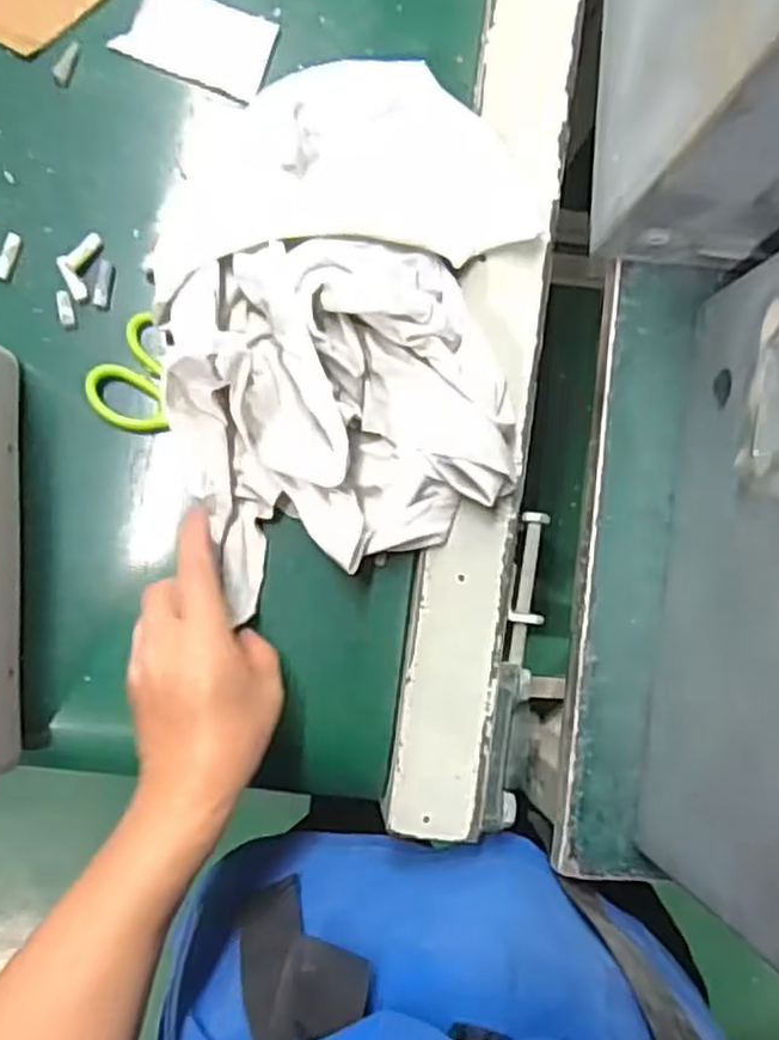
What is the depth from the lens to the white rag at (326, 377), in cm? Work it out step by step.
Edge pixels: (350, 60), (350, 573)
Actual size across the line of sight ≈ 24.3 cm
Size in the image = 573 - 60 = 513 px
Focal length ≈ 820 px
Distance = focal length · actual size / size in the image = 820 · 24.3 / 513 = 38.8 cm
